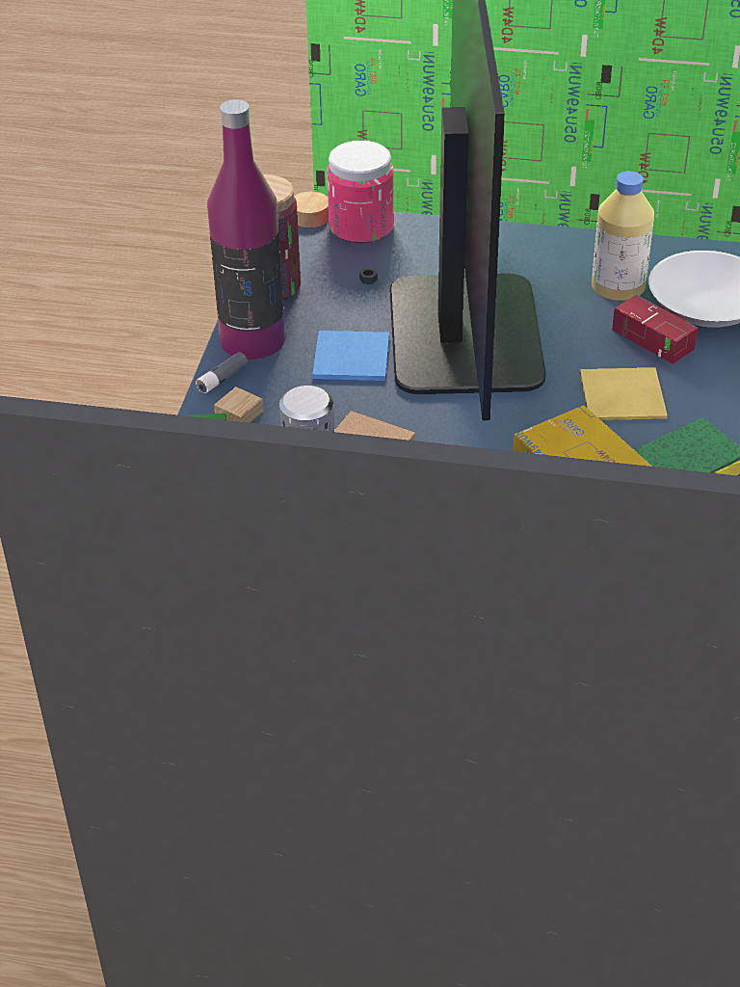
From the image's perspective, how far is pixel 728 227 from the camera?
7.714ft

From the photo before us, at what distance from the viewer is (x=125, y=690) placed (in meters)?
1.425

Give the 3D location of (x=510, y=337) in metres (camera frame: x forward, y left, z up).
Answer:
(1.852, -0.161, 0.179)

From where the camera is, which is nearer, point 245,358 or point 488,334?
point 488,334

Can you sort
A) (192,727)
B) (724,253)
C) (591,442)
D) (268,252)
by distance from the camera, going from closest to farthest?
(192,727), (591,442), (268,252), (724,253)

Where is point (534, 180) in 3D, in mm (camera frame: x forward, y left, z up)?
(2358, -241, 458)

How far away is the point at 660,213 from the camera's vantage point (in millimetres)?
2356

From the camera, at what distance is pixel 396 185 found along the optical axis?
7.893 ft

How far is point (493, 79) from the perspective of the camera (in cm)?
141.5

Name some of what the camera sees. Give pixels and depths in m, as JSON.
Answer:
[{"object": "box", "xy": [654, 329], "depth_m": 1.823}, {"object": "cylinder", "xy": [312, 209], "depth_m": 2.036}]

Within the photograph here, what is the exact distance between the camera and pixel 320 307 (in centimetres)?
191.7

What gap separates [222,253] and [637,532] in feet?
2.407

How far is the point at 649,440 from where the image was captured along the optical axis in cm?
173.0

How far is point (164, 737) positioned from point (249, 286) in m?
0.553

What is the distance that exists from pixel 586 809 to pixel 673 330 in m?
0.633

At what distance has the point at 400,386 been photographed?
5.893 ft

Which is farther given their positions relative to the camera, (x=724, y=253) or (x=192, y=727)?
(x=724, y=253)

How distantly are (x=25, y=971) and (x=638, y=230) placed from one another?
1147mm
